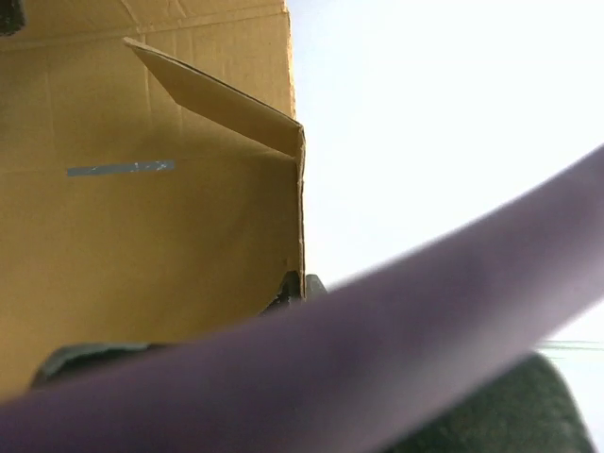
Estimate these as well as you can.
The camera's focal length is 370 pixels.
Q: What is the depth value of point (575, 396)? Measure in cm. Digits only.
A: 58.4
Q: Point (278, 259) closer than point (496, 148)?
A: Yep
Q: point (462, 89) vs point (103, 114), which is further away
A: point (462, 89)
